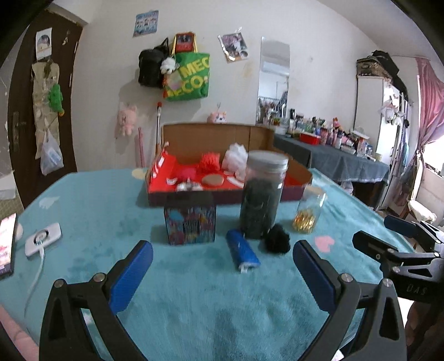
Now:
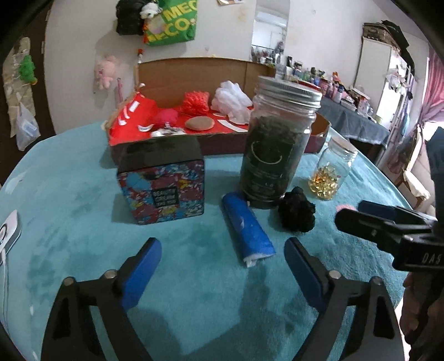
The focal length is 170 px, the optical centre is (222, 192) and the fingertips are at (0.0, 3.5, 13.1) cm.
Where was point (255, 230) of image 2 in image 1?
[248, 251]
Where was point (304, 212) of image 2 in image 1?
[280, 239]
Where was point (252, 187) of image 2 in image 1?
[246, 224]
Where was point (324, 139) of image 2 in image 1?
[303, 189]
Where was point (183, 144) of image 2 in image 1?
[203, 197]
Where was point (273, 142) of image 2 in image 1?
[258, 195]
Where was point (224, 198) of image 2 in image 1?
[228, 232]
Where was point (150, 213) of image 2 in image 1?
[179, 237]
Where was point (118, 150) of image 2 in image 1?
[160, 197]
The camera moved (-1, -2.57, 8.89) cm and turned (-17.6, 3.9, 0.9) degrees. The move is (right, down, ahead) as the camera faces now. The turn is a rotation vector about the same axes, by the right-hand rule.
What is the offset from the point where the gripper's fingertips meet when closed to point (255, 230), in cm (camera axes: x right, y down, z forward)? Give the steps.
In image 1: (248, 251)
Lens distortion: small
Without the rotation = (248, 251) rotated by (17.6, -3.9, -0.9) degrees = (236, 196)
Parallax in y = 196 − 230 = -34 px
Pixels from centre = 196 − 192 = 4 px
Depth = (focal length × move down − pixels from centre × move ahead) ÷ parallax = (170 × (-2.57) − 4 × 8.89) ÷ (-34) = (-436.9 − 35.56) ÷ (-34) = -472.46 ÷ (-34) = 13.9 cm
Right of the camera = (x − centre x) × depth ÷ focal length = (255 − 222) × 13.9 ÷ 170 = 2.7 cm
Down from the camera = (y − centre y) × depth ÷ focal length = (230 − 192) × 13.9 ÷ 170 = 3.1 cm
From the fingertips = (right, down, depth) − fingertips = (2.7, 3.1, 13.9) − (0.0, 3.5, 13.1) = (2.7, -0.4, 0.8) cm
Between the fingers? maybe
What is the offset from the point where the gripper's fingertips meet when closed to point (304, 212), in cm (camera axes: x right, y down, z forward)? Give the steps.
In image 1: (280, 239)
Lens distortion: small
Without the rotation = (280, 239) rotated by (17.6, -3.9, -0.9) degrees = (266, 184)
Parallax in x = 266 − 304 = -38 px
Pixels from centre = 266 − 222 = 44 px
Depth = (focal length × move right − pixels from centre × move ahead) ÷ parallax = (170 × (-1) − 44 × 8.89) ÷ (-38) = (-170 − 391.16) ÷ (-38) = -561.16 ÷ (-38) = 14.8 cm
Right of the camera ≈ 7.8 cm
Down from the camera ≈ 1.9 cm
From the fingertips = (right, down, depth) − fingertips = (7.8, 1.9, 14.8) − (0.0, 3.5, 13.1) = (7.8, -1.6, 1.7) cm
Between the fingers? no
